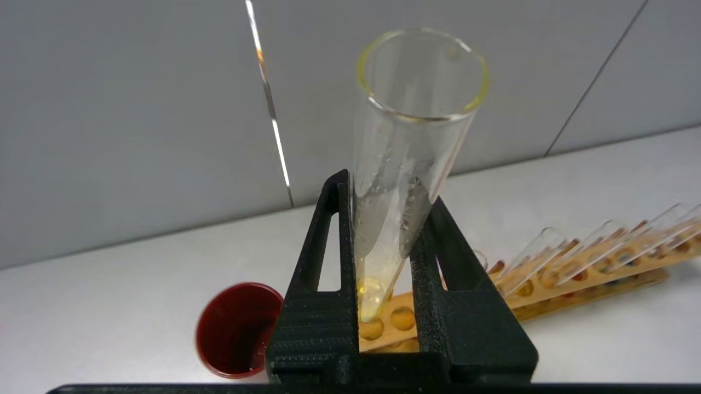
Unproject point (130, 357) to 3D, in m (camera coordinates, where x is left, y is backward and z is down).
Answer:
(0.235, -0.379, 0.177)

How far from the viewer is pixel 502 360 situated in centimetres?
6.6

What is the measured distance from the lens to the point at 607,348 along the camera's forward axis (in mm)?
375

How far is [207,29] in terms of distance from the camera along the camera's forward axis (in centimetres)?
29.6

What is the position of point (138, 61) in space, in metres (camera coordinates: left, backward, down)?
(0.179, -0.300, -0.114)

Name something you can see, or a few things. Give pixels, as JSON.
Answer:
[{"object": "tube", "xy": [402, 164]}]

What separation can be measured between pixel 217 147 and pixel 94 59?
0.133 m

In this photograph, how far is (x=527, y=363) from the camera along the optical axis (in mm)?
65

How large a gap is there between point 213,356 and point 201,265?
0.159 meters

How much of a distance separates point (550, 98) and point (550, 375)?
32.3 centimetres

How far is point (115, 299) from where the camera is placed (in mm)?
419

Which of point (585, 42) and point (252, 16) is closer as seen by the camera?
point (252, 16)

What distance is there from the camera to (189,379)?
365mm

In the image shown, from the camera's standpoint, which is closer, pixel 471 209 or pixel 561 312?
pixel 561 312

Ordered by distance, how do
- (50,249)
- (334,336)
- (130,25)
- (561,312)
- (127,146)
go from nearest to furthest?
(334,336)
(130,25)
(127,146)
(561,312)
(50,249)

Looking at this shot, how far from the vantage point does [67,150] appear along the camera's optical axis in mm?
342

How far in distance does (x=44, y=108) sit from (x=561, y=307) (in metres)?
0.550

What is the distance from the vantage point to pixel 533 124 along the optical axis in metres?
0.478
